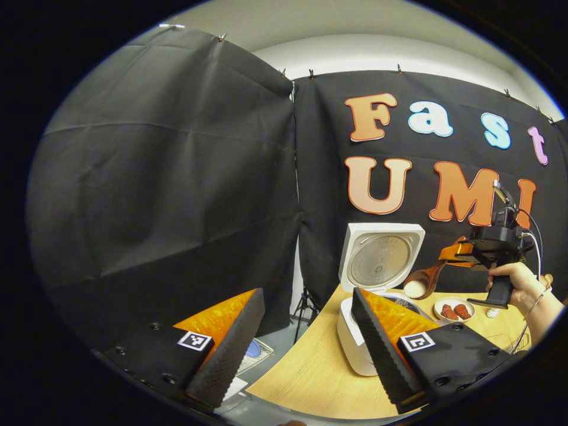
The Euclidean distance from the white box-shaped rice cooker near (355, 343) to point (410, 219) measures 682 mm.
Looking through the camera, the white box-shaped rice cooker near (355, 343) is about 302 mm away.
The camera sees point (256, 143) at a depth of 793 mm.
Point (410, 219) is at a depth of 734 mm.
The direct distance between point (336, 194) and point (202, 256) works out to 748 mm.
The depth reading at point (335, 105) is 878 mm.
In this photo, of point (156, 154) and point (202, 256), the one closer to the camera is point (156, 154).
